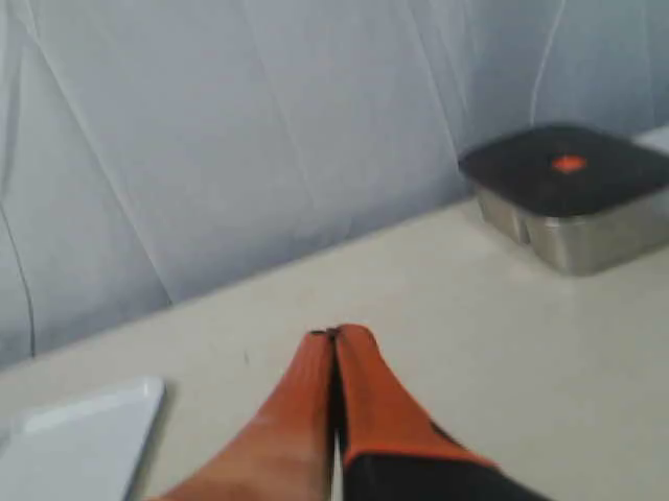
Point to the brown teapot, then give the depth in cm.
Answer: no brown teapot visible
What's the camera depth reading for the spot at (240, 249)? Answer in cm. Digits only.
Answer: 75.4
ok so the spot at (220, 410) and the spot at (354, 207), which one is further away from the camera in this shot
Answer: spot at (354, 207)
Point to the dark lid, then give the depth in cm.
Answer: (570, 193), 49.3 cm
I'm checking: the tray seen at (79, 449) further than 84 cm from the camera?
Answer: no
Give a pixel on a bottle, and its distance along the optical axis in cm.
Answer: bottle not visible
